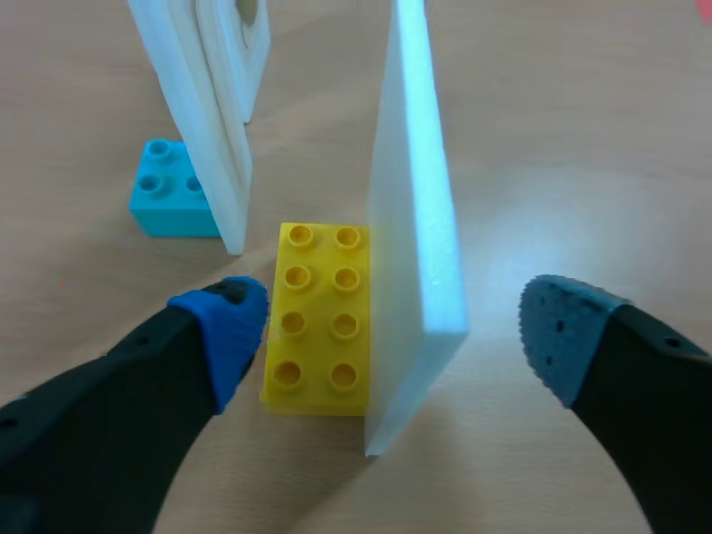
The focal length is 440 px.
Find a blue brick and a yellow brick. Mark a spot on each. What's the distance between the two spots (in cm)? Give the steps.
Blue brick: pixel (171, 201), depth ≈ 15.1 cm
Yellow brick: pixel (318, 316), depth ≈ 13.9 cm
Difference in the image plane ≈ 6.5 cm
Depth difference = 15.1 - 13.9 = 1.2 cm
Total distance = √(difference in the image plane² + depth difference²) = √(6.5² + 1.2²) = 6.6 cm
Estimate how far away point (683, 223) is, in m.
0.188
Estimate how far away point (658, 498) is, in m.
0.077
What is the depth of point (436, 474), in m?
0.137
